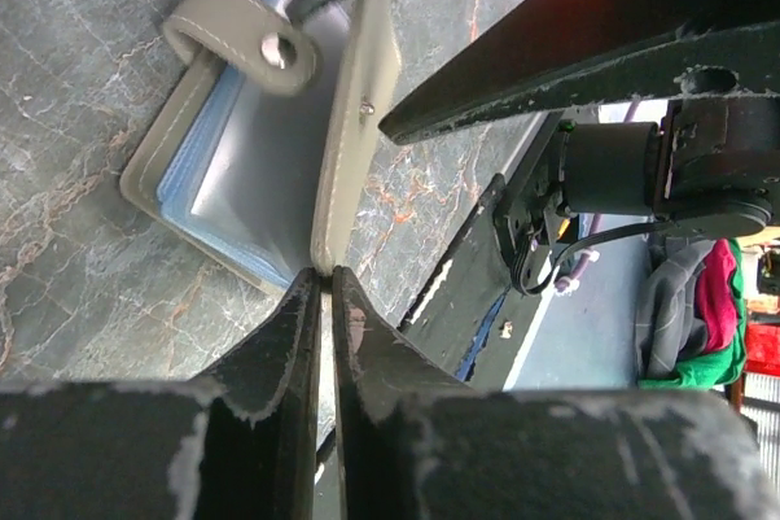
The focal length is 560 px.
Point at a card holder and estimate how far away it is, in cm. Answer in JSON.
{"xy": [245, 170], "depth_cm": 17.1}
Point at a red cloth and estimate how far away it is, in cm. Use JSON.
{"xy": [714, 302], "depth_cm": 66.5}
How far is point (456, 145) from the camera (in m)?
0.293
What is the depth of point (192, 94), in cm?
16.1
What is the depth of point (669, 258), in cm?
66.1
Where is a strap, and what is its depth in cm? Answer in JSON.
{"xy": [222, 21], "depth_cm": 15.1}
